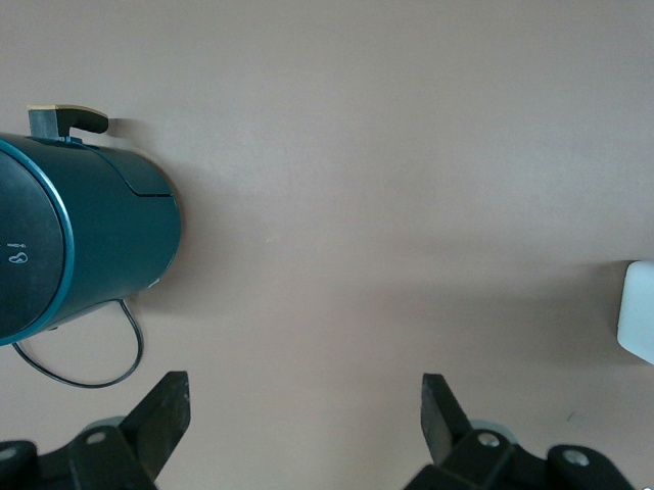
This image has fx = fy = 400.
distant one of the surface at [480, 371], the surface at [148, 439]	surface at [480, 371]
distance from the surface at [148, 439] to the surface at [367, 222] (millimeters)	518
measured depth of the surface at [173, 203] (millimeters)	600
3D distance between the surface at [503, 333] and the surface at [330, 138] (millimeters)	411
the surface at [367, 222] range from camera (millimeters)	615
